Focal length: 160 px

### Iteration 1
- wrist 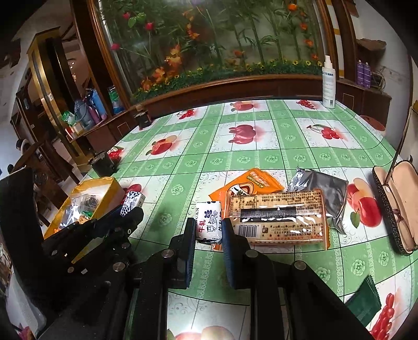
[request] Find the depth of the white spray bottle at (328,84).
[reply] 308 millimeters
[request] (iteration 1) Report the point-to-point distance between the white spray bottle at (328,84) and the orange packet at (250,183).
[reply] 433 millimeters

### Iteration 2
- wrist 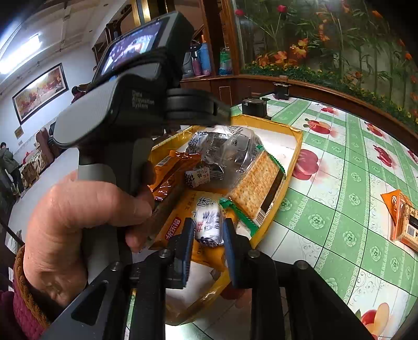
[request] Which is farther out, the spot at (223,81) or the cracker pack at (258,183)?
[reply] the spot at (223,81)
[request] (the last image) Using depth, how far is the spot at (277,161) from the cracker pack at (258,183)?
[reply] 54 millimeters
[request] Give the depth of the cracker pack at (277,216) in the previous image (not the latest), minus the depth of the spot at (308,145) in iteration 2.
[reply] -114 millimeters
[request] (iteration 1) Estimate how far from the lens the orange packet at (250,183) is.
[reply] 213 millimeters
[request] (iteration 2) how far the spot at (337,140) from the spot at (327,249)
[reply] 273 millimeters
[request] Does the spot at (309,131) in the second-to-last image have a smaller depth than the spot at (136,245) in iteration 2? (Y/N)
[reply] N
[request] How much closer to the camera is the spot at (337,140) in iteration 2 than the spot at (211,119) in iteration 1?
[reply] 182 millimeters
